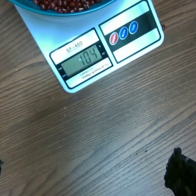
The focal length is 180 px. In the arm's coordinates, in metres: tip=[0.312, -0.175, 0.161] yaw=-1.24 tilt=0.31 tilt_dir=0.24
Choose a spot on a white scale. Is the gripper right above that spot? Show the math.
White scale: pixel (102, 51)
Spot straight below the gripper: (83, 104)
Offset right in the picture ~ 0.024 m
Offset up in the picture ~ 0.074 m
Picture right, in the arm's axes = (cos(yaw), sin(yaw)) = (cos(-1.24), sin(-1.24)) = (0.325, -0.946)
Picture up, in the arm's axes = (-sin(yaw), cos(yaw)) = (0.946, 0.325)
Move = offset right * picture right + offset up * picture up = 0.024 * (0.325, -0.946) + 0.074 * (0.946, 0.325) = (0.078, 0.001) m
Goal = tip + move = (0.312, -0.175) + (0.078, 0.001) = (0.390, -0.174) m
Distance to move = sqrt(0.078**2 + 0.001**2) = 0.078 m
Lined up (within 0.02 m)? 0.078 >= 0.02, so no
